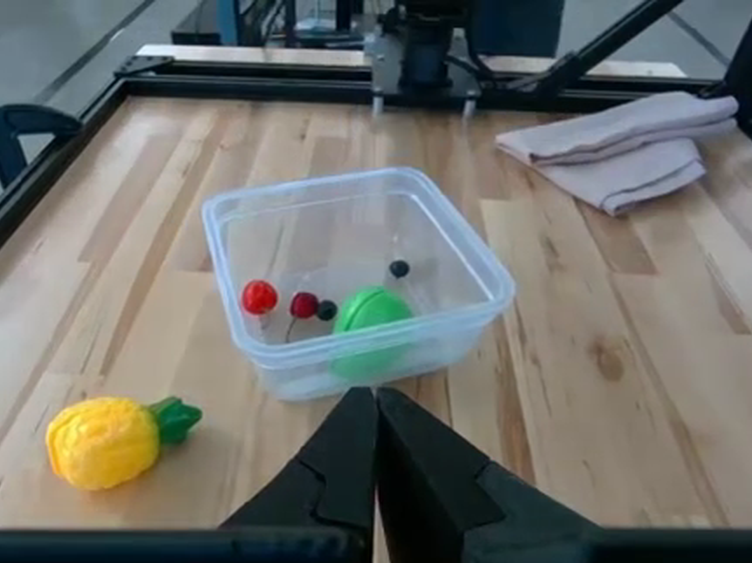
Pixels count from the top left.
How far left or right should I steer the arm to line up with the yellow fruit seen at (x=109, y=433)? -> 12.6 cm left.
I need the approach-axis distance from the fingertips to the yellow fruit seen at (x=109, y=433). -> 15.6 cm.
